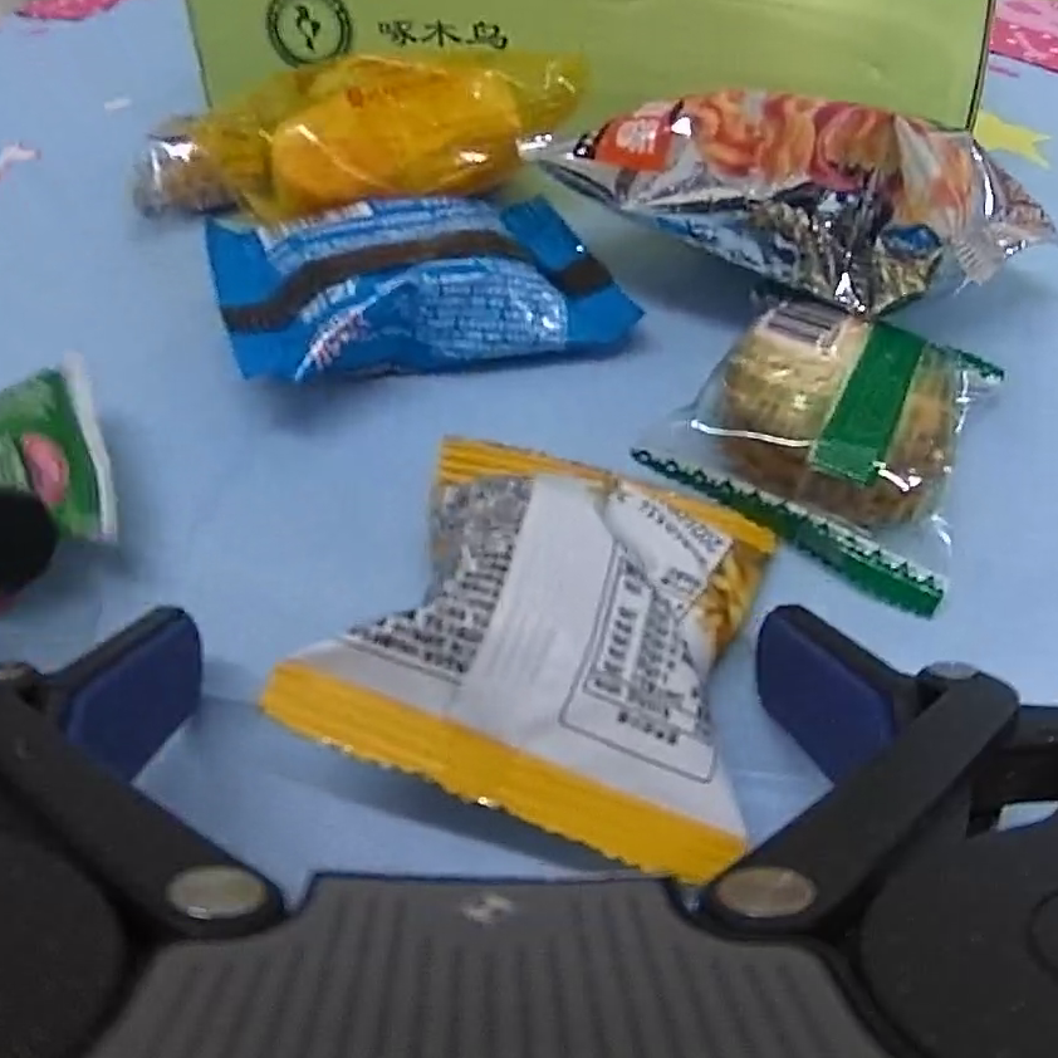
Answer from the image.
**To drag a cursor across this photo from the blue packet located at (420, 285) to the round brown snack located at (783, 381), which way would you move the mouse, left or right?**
Right.

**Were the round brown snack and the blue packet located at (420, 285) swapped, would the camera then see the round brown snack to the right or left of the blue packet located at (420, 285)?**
Left.

